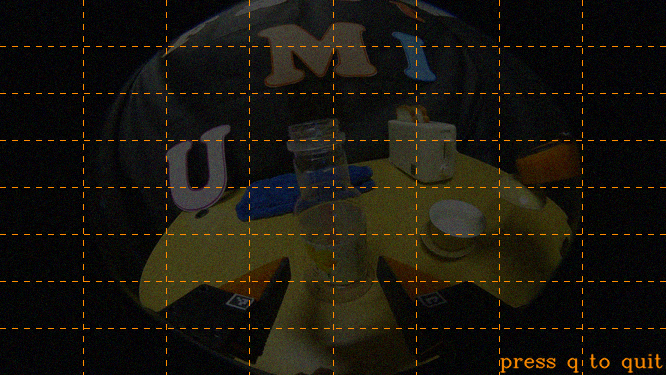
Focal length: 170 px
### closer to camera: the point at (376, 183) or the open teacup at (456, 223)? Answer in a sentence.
The open teacup at (456, 223) is closest.

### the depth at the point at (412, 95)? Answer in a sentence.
That's 45.2 cm.

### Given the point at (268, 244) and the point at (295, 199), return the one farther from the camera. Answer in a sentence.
The point at (295, 199) sits farther back.

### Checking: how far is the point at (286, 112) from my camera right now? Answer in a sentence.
The point at (286, 112) sits about 42.3 cm away.

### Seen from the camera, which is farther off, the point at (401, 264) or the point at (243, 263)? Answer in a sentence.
The more distant is the point at (243, 263).

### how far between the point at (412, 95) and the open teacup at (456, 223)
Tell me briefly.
Estimated: 51.2 cm.

